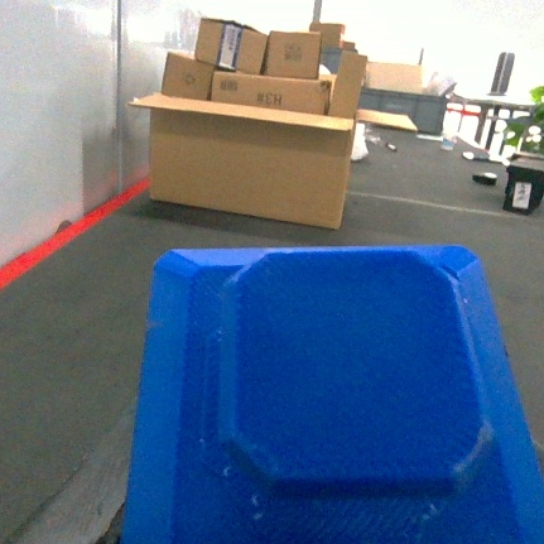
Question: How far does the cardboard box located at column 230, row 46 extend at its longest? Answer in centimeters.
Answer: about 14.9 cm

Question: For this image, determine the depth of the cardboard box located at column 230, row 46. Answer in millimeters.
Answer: about 1120 mm

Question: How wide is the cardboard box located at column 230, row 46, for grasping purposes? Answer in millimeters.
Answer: about 94 mm

